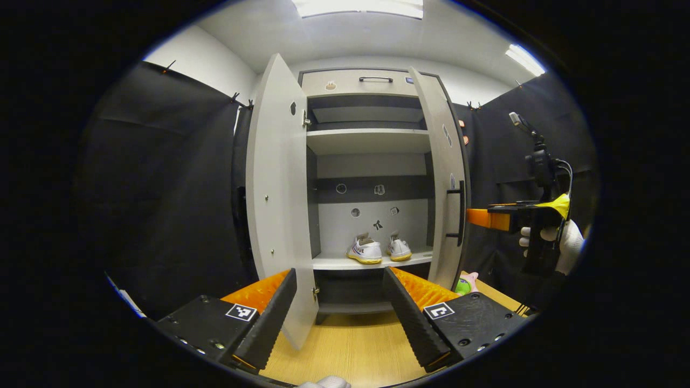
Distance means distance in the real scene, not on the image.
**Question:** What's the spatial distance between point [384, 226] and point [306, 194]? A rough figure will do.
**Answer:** 16 inches

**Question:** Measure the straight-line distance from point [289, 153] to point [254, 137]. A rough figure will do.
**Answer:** 5 inches

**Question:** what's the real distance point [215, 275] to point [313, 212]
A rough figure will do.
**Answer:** 27 inches

